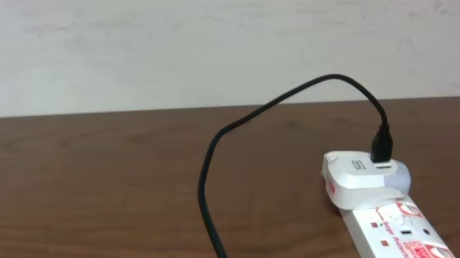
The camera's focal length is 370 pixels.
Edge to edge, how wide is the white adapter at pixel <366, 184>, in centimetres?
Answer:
about 7.3 cm
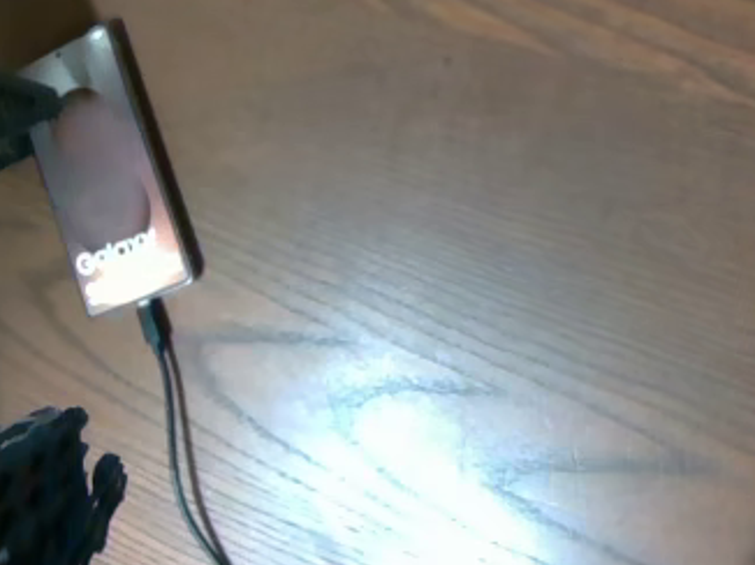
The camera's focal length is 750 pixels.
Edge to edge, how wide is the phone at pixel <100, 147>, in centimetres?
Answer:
about 7.6 cm
